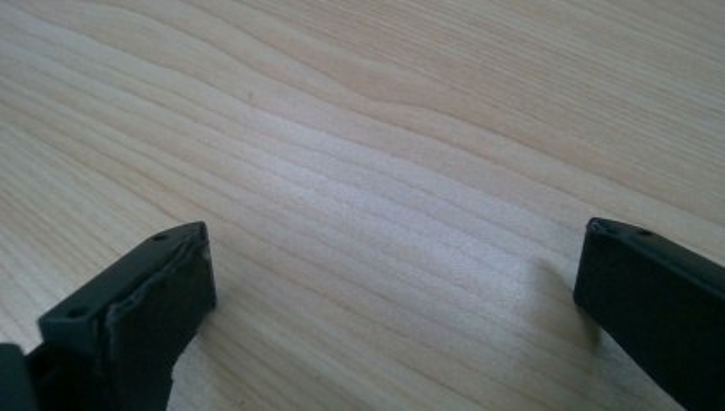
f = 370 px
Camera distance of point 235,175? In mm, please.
Approximately 116 millimeters

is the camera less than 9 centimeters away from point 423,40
No

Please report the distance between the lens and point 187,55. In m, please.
Approximately 0.139 meters

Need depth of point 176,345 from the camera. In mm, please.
Approximately 70 millimeters

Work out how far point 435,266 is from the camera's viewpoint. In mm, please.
Approximately 104 millimeters

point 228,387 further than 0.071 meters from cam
Yes

